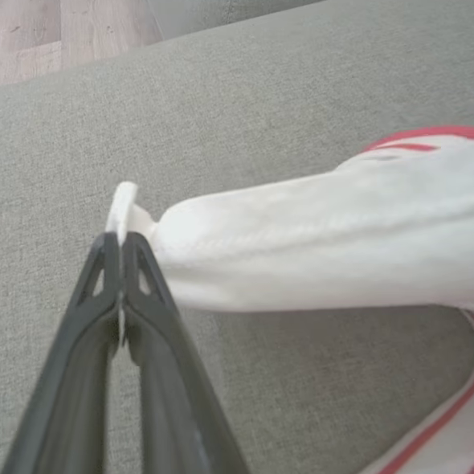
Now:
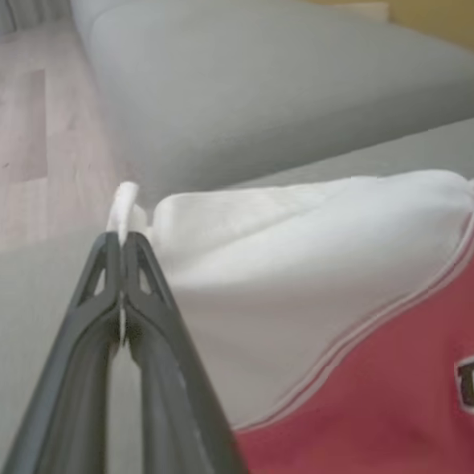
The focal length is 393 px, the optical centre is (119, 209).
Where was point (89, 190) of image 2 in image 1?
[107, 55]
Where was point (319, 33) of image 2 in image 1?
out of view
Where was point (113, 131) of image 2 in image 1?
out of view
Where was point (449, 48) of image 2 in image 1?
out of view
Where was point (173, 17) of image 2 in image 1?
out of view
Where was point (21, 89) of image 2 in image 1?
out of view
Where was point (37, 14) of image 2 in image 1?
out of view
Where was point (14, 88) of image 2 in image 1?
out of view
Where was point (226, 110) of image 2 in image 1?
out of view
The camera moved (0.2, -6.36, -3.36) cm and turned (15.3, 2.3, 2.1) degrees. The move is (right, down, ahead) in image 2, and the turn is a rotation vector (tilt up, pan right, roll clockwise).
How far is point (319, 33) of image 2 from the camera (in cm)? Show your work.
Same point in image 1: out of view, so can't triangulate
Estimated depth ≈ 74.2 cm
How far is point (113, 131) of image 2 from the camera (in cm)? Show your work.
Same point in image 1: out of view, so can't triangulate
Estimated depth ≈ 141.6 cm
